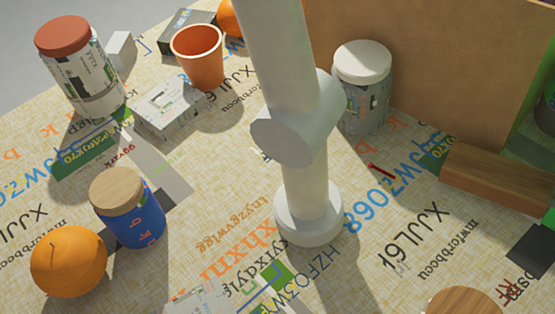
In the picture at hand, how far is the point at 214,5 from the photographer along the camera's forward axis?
851 millimetres

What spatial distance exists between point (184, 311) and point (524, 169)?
41.9 centimetres

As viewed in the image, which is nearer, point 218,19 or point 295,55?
point 295,55

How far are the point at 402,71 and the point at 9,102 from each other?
1757 millimetres

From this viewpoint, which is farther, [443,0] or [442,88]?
[442,88]

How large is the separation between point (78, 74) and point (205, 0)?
12.48 inches

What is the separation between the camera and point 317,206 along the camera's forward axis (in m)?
0.510

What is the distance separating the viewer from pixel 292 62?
1.155 ft

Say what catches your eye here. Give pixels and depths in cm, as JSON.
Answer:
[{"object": "block", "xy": [498, 178], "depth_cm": 54.5}, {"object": "jar", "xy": [80, 66], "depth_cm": 62.8}, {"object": "box", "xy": [169, 106], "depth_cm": 67.5}, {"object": "cup", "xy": [203, 65], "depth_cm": 67.2}]

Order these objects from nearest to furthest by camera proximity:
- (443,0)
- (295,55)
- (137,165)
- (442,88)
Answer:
(295,55)
(443,0)
(442,88)
(137,165)

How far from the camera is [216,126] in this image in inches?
26.65

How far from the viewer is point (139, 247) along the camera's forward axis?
56.2cm

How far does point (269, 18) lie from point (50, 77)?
186.4cm

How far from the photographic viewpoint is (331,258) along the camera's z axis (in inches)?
21.19

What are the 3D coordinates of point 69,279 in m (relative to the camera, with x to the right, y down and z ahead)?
(-0.219, 0.128, 0.495)

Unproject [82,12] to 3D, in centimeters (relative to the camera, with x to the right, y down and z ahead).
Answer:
(-89.9, -66.6, 217.6)

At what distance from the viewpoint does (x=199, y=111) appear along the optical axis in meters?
0.692

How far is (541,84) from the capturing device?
581 millimetres
